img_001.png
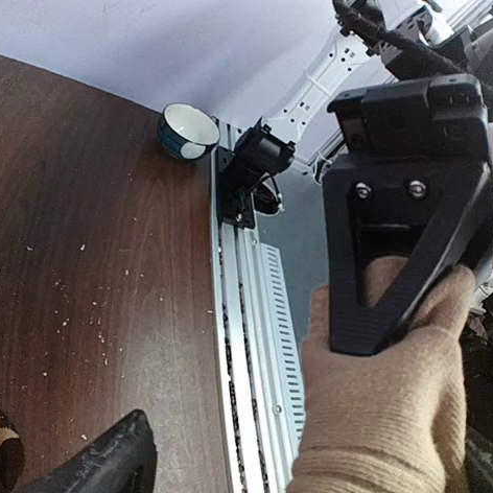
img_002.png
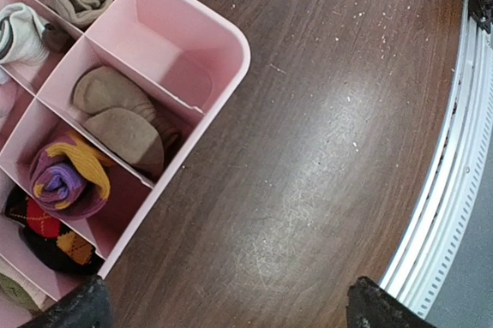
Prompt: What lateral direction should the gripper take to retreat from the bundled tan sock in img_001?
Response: left

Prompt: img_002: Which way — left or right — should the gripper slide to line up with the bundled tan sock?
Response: left

